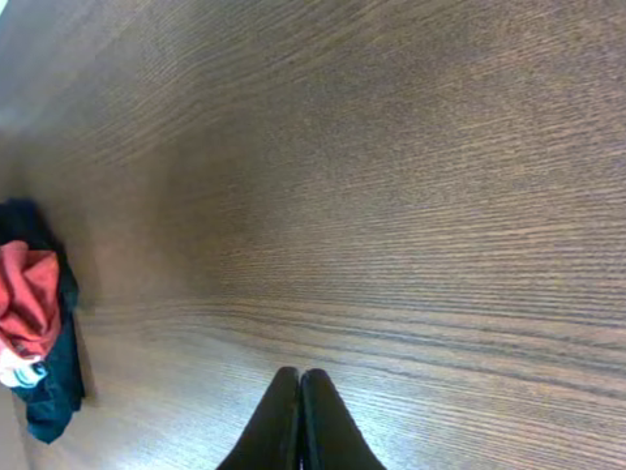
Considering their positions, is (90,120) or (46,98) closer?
(90,120)

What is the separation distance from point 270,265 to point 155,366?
209 mm

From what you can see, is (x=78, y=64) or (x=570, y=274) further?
(x=78, y=64)

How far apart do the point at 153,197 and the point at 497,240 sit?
0.929 feet

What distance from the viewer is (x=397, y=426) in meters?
0.235

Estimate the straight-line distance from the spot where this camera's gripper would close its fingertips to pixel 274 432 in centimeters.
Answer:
3.2

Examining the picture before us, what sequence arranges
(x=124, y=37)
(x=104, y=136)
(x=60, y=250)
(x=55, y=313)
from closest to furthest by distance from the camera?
1. (x=124, y=37)
2. (x=104, y=136)
3. (x=55, y=313)
4. (x=60, y=250)

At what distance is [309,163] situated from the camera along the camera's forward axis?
245 mm

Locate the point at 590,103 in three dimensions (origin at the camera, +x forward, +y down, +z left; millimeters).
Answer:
(157, -48, -101)

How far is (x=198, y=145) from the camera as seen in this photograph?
1.012 feet

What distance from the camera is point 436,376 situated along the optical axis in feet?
0.705

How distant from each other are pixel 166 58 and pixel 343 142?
17.8cm

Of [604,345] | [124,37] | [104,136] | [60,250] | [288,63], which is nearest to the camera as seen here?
[604,345]

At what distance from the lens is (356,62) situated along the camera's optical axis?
8.46 inches

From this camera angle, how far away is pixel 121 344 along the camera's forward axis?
0.452 m

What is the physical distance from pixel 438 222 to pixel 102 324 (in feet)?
1.391

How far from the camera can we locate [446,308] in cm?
20.6

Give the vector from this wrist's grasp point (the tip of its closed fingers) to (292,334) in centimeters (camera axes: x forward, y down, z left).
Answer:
(18.2, 3.1, 1.0)

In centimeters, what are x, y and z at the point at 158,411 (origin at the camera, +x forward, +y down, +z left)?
(42.0, 17.8, 15.6)

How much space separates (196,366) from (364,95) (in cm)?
26.5

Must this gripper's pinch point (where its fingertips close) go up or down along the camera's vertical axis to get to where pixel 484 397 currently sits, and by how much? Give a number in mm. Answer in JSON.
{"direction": "down", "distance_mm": 42}

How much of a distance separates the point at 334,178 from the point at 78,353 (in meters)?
0.482

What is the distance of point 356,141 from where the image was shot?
0.223 m

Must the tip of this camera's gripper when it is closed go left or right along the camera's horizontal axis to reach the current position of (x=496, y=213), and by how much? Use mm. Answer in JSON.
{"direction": "right", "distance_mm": 82}

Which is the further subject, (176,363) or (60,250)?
(60,250)

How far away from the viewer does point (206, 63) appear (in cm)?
28.8

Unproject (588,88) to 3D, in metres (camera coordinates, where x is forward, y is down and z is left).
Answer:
(0.156, -0.054, -0.101)
